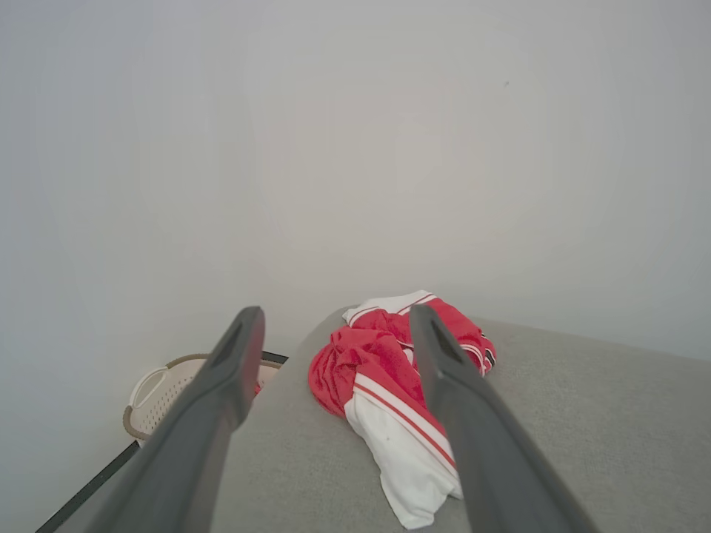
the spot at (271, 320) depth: 38 inches
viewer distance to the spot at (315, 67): 27 inches
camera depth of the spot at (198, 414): 3 inches
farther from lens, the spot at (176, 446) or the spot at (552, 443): the spot at (552, 443)
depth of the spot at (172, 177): 30 inches
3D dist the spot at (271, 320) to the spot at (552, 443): 29 inches
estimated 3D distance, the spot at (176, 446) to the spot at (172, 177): 32 inches
